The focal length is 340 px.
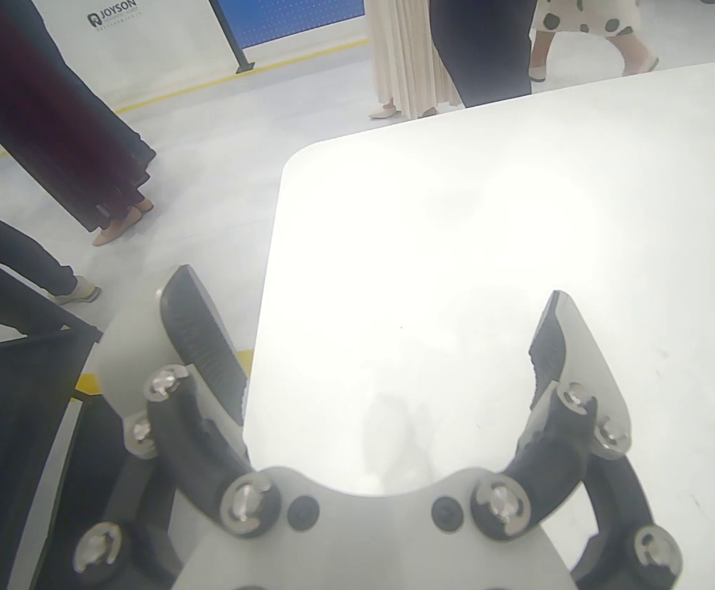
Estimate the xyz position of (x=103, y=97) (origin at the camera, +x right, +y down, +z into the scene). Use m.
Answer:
(-2.137, -1.647, 2.761)

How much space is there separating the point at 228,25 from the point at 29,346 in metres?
2.605

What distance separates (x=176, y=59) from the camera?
8.333 feet

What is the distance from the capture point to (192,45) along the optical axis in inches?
97.06

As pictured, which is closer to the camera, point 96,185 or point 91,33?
point 96,185

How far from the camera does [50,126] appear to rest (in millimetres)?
1185

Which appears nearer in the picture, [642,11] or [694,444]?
[694,444]

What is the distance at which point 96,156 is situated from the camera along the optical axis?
52.52 inches

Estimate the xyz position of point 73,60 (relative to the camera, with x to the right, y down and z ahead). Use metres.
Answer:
(-2.257, -1.842, 2.542)

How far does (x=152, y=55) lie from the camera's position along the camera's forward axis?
98.84 inches

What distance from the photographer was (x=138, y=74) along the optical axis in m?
2.624

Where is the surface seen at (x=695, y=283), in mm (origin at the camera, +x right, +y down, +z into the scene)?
(257, -8, 232)

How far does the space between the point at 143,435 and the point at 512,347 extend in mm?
233

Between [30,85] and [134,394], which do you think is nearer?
[134,394]

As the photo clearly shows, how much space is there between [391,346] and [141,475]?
21.0 centimetres

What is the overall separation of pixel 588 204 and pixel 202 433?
1.147 feet

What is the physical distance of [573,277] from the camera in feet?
0.860

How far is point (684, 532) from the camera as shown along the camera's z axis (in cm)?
16.4

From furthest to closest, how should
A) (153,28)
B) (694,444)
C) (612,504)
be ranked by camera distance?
1. (153,28)
2. (694,444)
3. (612,504)

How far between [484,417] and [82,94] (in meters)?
1.769

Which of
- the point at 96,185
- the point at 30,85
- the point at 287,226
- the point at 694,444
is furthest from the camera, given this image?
the point at 96,185

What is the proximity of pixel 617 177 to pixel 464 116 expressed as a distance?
0.193 metres

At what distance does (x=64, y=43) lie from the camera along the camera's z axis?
8.006 ft
